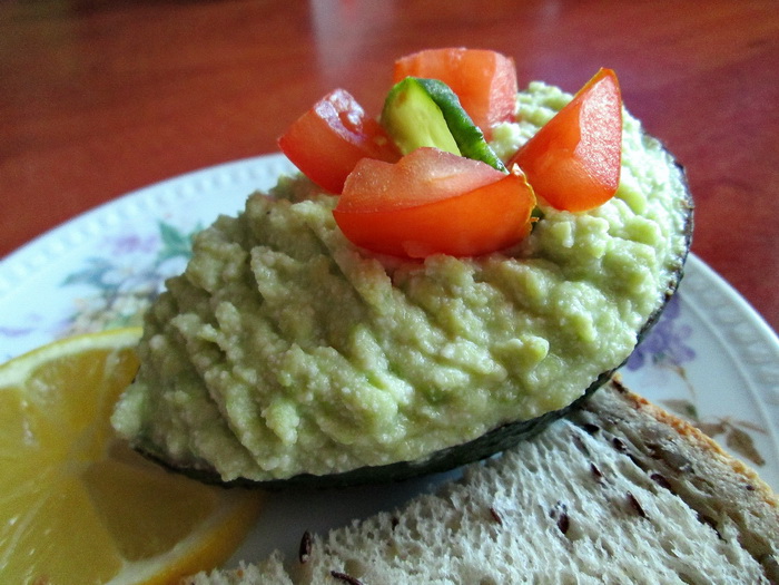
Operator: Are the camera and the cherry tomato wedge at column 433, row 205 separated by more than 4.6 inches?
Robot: Yes.
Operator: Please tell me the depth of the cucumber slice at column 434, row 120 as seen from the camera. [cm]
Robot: Its depth is about 17.6 centimeters.
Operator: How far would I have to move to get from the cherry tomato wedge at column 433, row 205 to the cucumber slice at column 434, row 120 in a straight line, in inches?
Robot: ~0.9 inches
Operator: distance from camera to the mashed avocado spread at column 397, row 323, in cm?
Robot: It's about 16.1 centimeters away.
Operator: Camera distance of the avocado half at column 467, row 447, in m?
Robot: That's 0.166 meters.
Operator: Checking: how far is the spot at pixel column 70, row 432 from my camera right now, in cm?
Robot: I'd say 19.1 centimeters.
